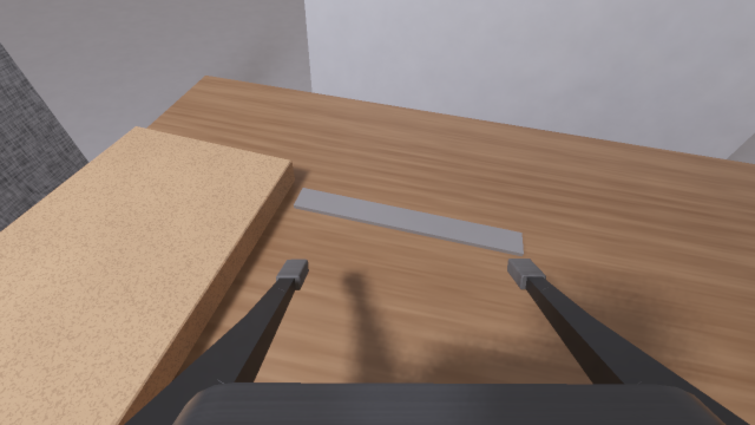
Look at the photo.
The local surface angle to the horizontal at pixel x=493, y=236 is 0 deg.
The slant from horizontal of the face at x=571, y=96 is 90 deg.
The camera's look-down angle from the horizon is 49 deg.
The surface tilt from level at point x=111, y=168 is 0 deg.
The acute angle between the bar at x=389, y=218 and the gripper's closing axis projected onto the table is 12 deg.
